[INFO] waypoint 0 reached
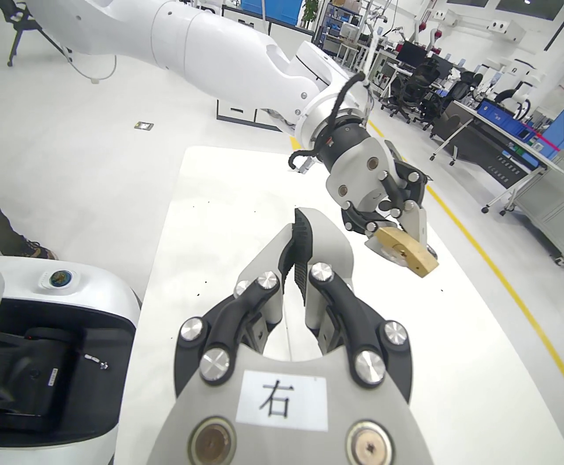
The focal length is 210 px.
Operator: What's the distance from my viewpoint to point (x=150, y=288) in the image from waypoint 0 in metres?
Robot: Approximately 0.29 m.
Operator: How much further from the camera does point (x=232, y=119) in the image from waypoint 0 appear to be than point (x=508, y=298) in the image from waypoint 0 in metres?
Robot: Just about 0.76 m.
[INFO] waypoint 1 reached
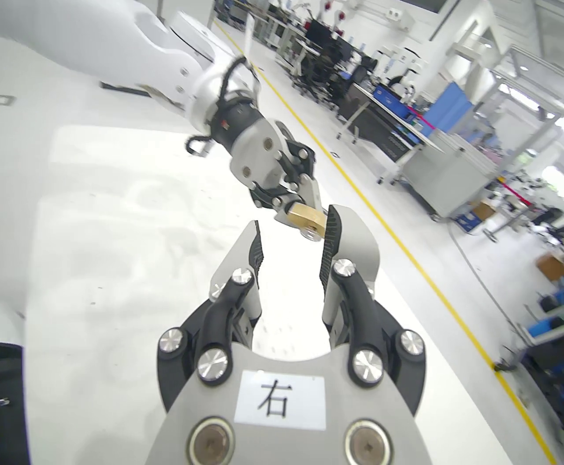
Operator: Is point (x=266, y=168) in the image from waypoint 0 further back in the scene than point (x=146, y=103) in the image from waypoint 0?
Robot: no
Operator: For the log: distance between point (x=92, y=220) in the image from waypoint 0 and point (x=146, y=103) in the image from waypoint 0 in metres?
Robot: About 1.71 m, straight-line.
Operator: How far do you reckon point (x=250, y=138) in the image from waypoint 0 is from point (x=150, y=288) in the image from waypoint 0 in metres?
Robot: Somewhere around 2.01 m.
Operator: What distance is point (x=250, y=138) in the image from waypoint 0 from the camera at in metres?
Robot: I'd estimate 2.07 m.
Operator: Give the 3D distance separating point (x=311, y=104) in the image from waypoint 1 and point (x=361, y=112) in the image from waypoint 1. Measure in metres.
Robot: About 1.34 m apart.
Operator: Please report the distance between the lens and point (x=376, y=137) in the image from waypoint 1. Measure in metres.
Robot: Around 3.12 m.
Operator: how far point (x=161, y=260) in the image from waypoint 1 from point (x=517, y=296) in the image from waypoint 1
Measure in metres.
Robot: Roughly 3.89 m in a straight line.
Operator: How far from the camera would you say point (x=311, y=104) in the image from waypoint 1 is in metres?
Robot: 4.24 m, roughly.
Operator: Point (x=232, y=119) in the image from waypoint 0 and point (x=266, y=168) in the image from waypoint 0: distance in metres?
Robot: Estimated: 2.05 m.
